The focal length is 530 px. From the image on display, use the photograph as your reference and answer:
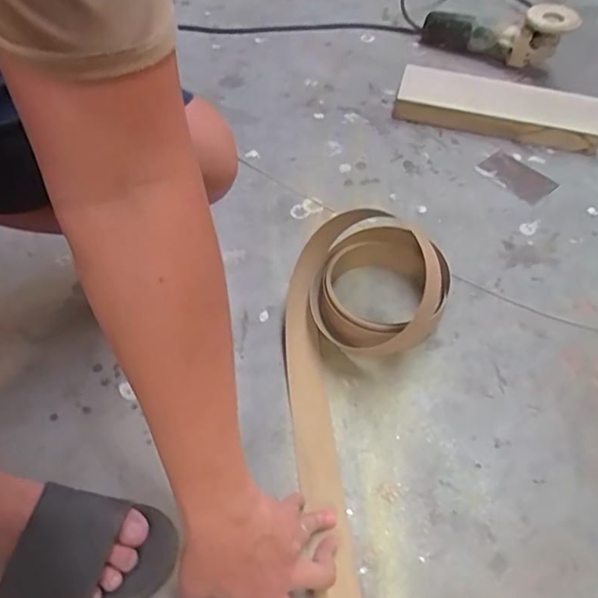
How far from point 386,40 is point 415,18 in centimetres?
8.4

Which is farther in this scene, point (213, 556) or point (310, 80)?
point (310, 80)

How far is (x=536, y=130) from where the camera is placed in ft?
2.958

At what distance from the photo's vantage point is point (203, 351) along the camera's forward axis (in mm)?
341

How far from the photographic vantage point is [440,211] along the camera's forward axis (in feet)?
2.702

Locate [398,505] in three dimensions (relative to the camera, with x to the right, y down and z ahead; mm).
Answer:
(102, 213, 537)

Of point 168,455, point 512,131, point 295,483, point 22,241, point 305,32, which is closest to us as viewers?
point 168,455

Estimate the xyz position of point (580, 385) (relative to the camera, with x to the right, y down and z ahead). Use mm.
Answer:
(340, 104, 629)

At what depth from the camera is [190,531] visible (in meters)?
0.386

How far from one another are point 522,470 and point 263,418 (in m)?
0.289

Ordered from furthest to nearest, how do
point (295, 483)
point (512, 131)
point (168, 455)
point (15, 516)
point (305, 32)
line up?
point (305, 32), point (512, 131), point (295, 483), point (15, 516), point (168, 455)

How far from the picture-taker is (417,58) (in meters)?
1.078

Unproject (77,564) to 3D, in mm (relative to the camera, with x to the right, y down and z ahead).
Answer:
(-197, 236, 470)

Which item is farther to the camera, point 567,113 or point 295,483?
point 567,113

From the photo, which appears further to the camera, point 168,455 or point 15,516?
point 15,516

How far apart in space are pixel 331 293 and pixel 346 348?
0.070 metres

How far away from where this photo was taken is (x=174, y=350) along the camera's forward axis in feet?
1.096

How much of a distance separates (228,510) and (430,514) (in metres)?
0.243

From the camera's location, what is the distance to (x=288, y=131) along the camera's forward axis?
2.988ft

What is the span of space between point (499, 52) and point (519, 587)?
0.937 metres

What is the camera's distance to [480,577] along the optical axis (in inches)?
19.53

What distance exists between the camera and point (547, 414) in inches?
23.96

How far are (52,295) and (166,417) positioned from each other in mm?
406
